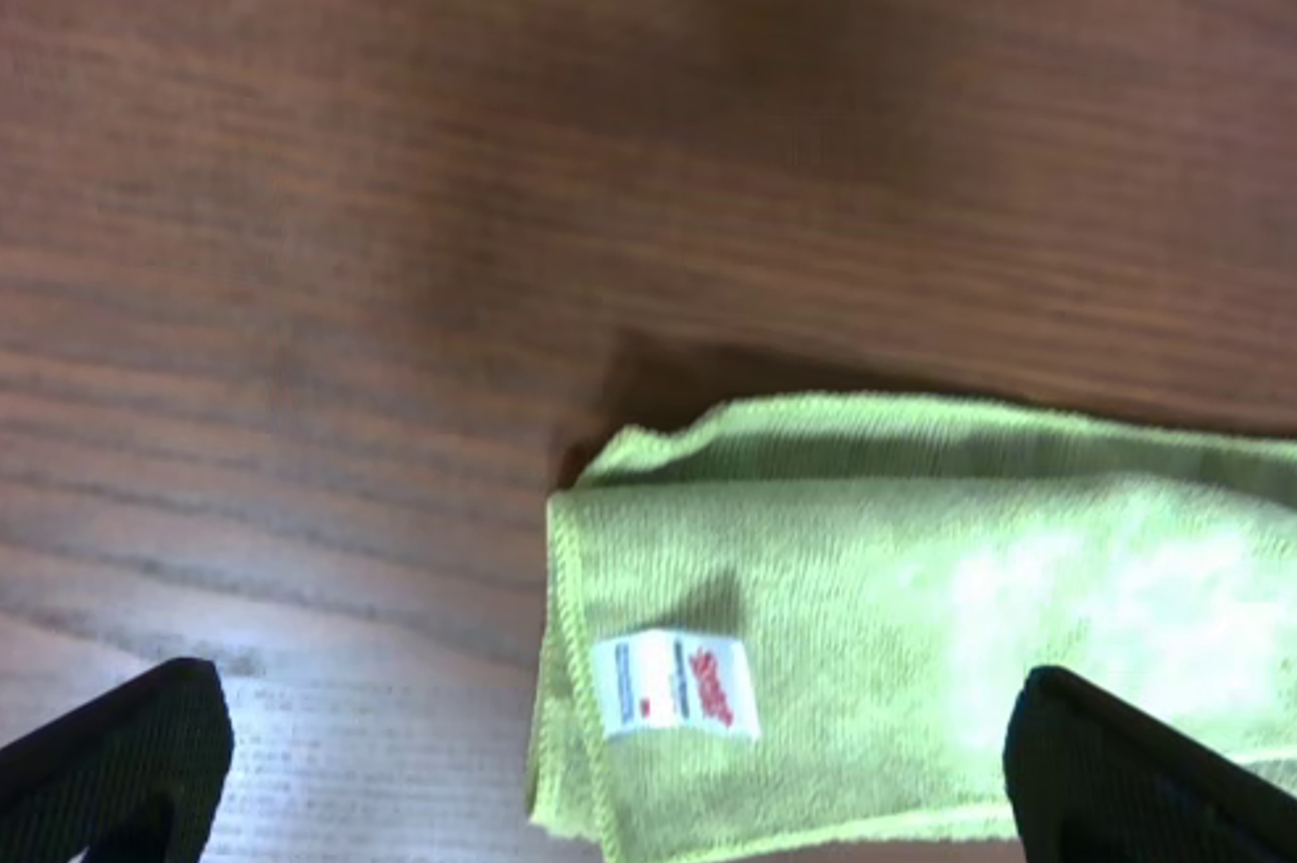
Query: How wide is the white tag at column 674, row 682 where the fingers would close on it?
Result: around 2.1 centimeters
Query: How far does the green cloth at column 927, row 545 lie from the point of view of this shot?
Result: around 20.1 centimeters
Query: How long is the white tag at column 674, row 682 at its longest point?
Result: around 3.4 centimeters
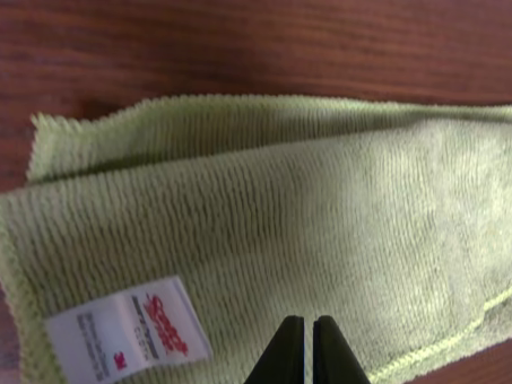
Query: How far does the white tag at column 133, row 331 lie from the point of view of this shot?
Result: around 9.2 centimeters
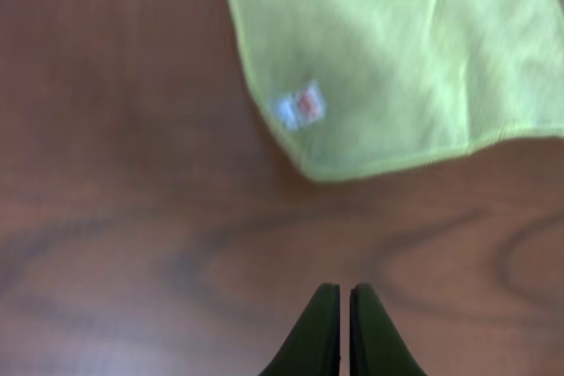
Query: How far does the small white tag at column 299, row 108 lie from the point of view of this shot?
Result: around 26.1 centimeters
